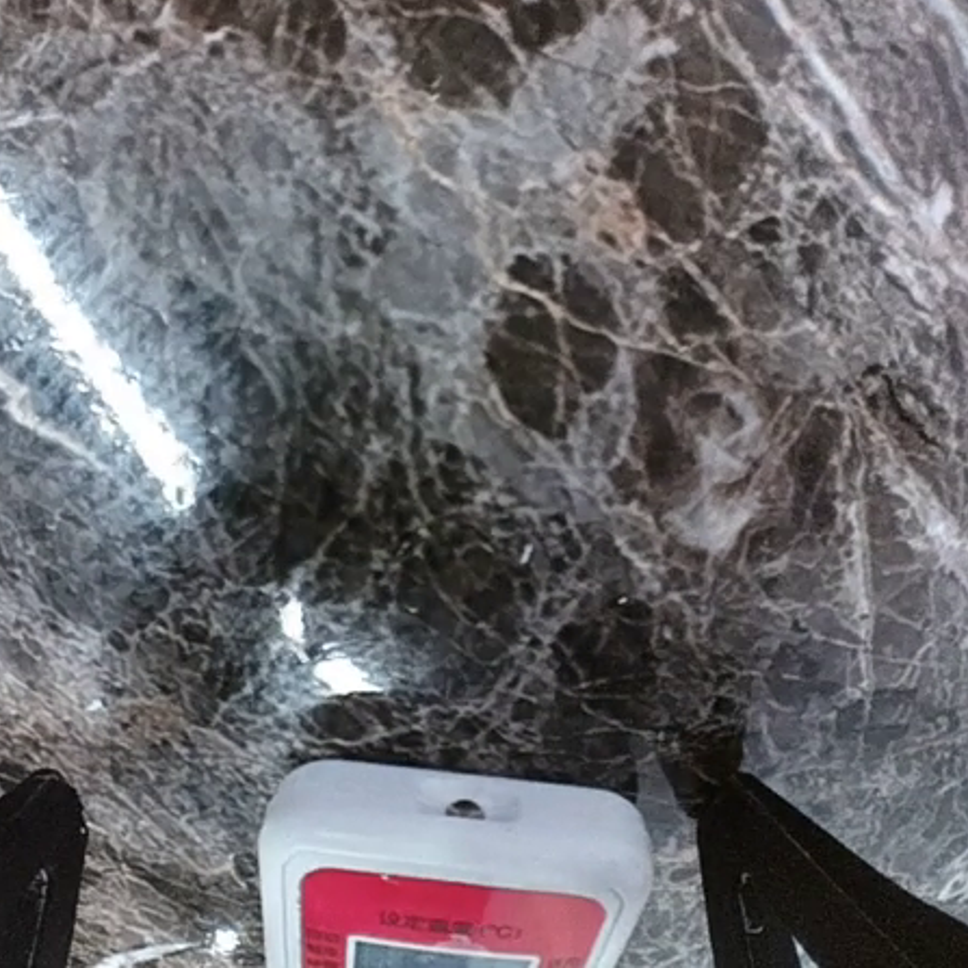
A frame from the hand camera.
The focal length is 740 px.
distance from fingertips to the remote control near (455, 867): 1.3 centimetres
